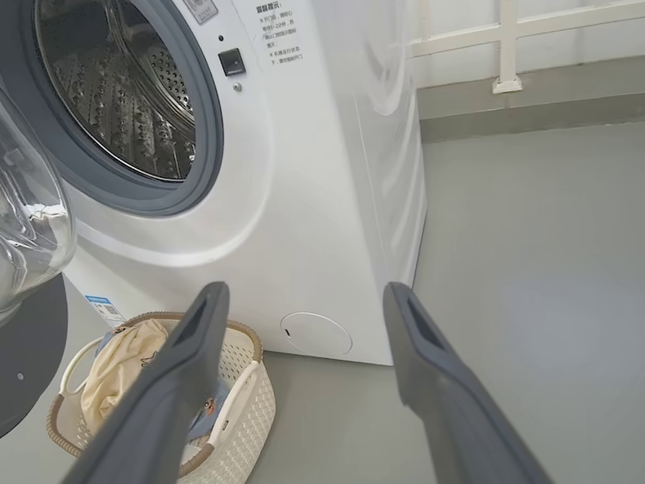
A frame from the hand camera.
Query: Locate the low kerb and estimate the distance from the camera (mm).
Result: column 612, row 88, 890 mm
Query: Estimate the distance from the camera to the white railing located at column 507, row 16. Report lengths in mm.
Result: 879 mm
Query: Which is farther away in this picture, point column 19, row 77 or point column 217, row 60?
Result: Point column 19, row 77
